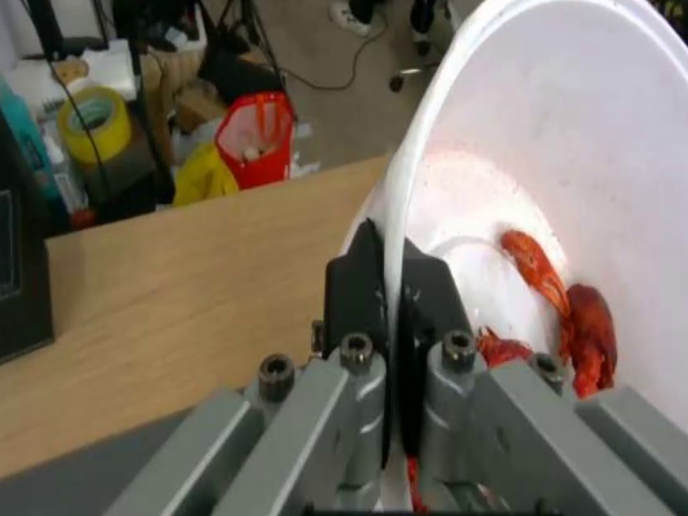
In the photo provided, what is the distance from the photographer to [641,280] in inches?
8.64

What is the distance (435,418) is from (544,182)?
0.17 meters

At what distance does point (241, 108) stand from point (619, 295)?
4.531 feet

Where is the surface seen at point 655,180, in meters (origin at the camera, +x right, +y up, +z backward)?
(0.158, 0.029, -0.201)

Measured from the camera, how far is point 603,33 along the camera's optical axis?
0.544 ft

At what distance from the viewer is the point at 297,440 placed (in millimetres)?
73

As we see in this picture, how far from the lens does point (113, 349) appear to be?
501 mm

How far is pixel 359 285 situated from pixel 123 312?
511 millimetres

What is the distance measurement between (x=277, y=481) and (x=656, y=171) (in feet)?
0.73

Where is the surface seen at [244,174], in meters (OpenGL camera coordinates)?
(-0.317, 0.201, -1.273)

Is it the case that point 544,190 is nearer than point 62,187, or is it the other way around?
point 544,190

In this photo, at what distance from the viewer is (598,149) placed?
0.676ft

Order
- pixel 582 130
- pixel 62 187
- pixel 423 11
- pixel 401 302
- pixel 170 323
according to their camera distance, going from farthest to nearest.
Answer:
pixel 423 11, pixel 62 187, pixel 170 323, pixel 582 130, pixel 401 302

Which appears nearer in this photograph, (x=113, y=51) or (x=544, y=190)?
(x=544, y=190)

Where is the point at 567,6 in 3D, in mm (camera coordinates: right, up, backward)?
(88, 74, -155)

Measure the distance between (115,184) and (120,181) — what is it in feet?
0.03

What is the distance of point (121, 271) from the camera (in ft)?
1.82

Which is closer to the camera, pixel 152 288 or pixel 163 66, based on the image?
pixel 152 288

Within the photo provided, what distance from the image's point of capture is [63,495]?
41.8cm

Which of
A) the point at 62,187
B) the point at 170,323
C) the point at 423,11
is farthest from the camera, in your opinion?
the point at 423,11

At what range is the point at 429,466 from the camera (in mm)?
101

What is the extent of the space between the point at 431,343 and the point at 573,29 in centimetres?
13.2

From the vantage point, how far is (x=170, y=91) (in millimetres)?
1661
